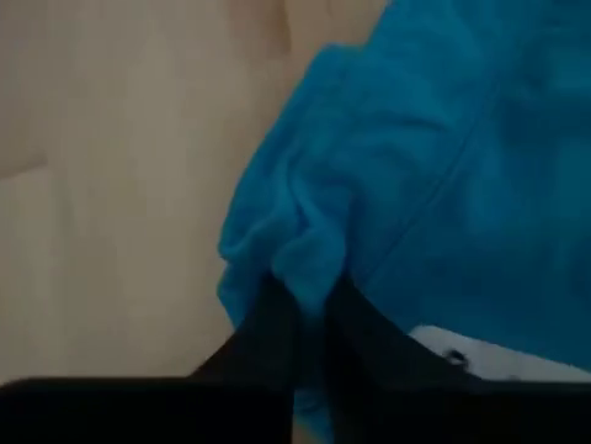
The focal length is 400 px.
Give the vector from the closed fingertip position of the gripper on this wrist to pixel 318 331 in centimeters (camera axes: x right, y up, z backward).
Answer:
(0.2, -0.6, 1.6)

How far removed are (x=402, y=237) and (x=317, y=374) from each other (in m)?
0.045

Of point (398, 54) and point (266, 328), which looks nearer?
point (266, 328)

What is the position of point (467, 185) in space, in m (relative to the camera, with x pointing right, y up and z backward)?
(0.050, 0.011, -0.119)

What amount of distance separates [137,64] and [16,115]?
4.8 centimetres

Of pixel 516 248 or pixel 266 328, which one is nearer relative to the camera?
pixel 266 328

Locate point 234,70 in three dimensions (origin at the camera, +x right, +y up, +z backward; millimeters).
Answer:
(-21, 52, -137)

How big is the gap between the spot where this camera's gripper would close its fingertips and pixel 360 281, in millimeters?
15

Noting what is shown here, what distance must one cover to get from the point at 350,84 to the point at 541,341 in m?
0.090

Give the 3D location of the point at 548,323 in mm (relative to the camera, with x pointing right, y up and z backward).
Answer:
(67, -27, -110)

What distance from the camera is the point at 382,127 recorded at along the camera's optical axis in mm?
123

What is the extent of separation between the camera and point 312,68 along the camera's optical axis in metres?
0.131

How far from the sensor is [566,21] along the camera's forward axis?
13.1 centimetres

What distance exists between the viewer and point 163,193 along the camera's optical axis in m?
0.128

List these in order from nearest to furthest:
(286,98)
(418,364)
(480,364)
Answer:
(418,364)
(480,364)
(286,98)

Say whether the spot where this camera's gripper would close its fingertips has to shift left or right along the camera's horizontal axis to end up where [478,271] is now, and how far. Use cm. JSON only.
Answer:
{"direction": "right", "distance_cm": 4.7}

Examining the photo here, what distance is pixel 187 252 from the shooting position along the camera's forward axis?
12.4 cm

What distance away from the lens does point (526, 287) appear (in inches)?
4.39

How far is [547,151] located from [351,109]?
0.191 ft

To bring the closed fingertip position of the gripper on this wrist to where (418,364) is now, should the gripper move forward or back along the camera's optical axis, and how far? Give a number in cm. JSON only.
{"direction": "back", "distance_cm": 4.7}

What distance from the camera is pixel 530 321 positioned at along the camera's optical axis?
0.110m

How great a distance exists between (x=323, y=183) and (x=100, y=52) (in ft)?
0.321

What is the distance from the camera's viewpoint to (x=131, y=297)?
0.121 metres

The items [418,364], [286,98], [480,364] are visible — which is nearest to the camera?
[418,364]

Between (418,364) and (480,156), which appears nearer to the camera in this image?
(418,364)

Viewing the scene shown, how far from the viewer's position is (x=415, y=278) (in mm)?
113

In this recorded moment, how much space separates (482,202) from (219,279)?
0.262 feet
